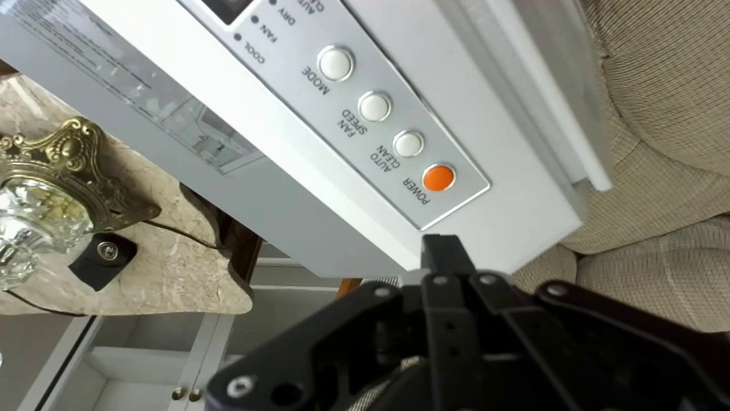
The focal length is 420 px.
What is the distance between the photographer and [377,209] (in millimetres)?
222

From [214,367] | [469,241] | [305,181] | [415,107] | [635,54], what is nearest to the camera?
[415,107]

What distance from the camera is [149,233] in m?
0.685

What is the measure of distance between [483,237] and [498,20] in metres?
0.118

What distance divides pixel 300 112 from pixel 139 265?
70.8 cm

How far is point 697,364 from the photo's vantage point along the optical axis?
0.092 m

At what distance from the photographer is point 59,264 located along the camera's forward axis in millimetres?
774

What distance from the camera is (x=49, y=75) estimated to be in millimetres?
230

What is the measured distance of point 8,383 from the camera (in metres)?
1.250

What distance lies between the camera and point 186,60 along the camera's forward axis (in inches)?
6.55

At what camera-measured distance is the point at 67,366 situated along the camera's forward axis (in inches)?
51.46

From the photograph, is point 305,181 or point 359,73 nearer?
point 359,73

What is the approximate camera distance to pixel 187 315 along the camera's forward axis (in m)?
1.514

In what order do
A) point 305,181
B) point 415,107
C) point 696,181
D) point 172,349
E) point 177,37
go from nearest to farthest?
1. point 177,37
2. point 415,107
3. point 305,181
4. point 696,181
5. point 172,349

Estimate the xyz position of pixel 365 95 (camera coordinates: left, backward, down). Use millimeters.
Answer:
(1, -181, -49)

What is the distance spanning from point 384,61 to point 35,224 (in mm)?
540

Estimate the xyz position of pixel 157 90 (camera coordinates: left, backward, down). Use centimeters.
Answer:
(10.6, -21.1, -5.9)

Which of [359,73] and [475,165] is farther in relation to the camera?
[475,165]

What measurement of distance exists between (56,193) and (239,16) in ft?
1.672

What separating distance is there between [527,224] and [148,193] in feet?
1.831

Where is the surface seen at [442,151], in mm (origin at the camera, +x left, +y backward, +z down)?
(-36, -202, -27)

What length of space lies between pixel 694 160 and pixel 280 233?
672 mm

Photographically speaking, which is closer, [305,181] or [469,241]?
[305,181]
